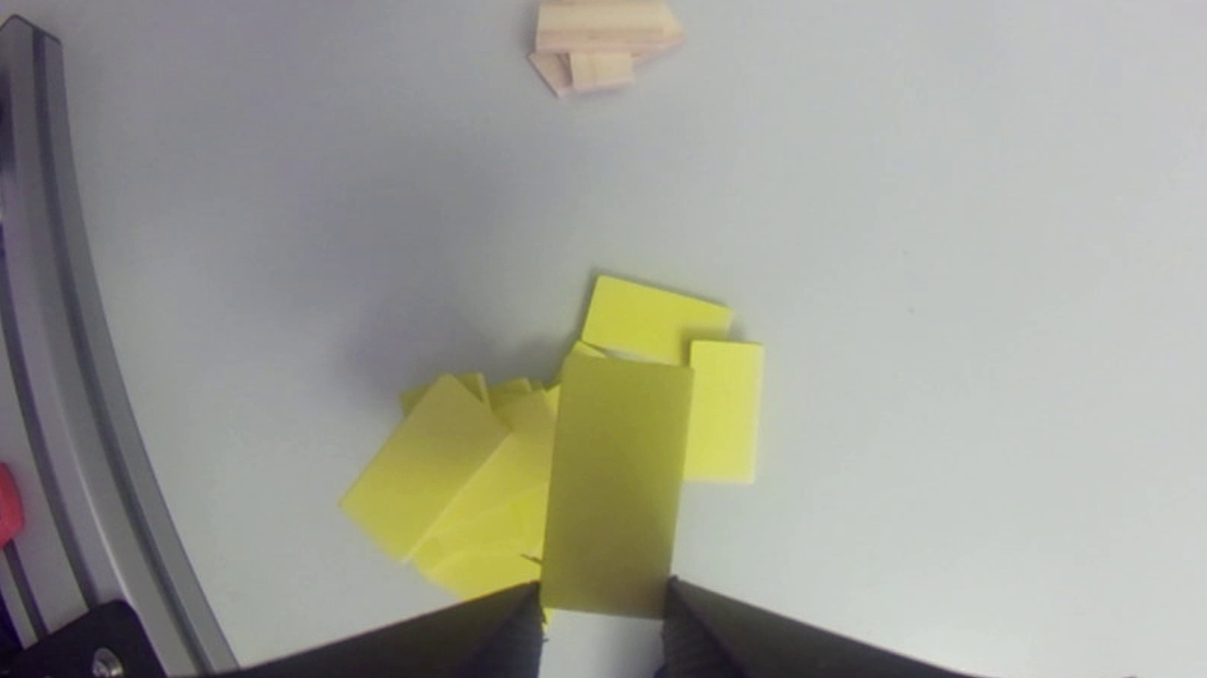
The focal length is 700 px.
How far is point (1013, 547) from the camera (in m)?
0.21
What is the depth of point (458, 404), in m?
0.15
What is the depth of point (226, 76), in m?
0.22
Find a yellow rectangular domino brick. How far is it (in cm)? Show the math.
Location: (627, 395)
Opposite edges: (602, 611), (629, 360)
Size in the image = √((629 - 602)² + (611 - 360)²) = 252 px
Physical size ≈ 4.7 cm
Distance from the camera = focal length × physical size / size in the image = 700 × 4.7 / 252 = 13.1 cm
